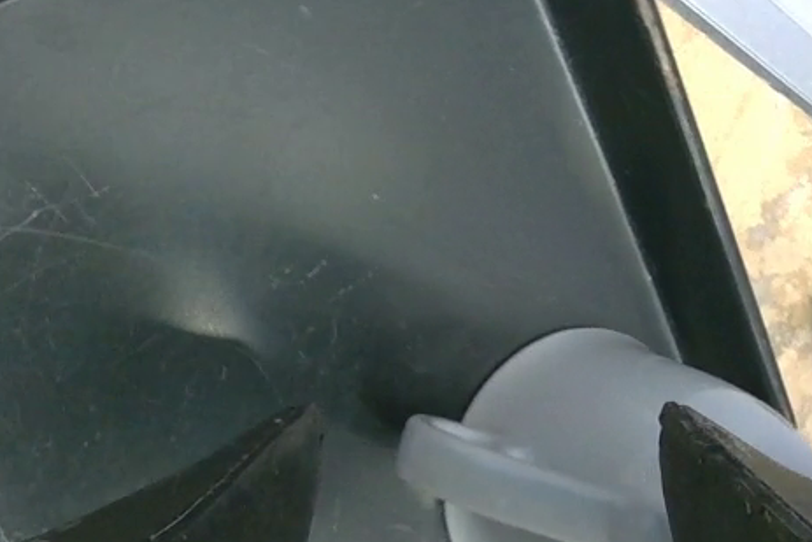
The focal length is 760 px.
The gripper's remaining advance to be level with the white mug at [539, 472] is 1 centimeter.
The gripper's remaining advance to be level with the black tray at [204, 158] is 6 centimeters.
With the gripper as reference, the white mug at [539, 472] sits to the right.
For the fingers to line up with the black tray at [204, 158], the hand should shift 6 centimeters left.
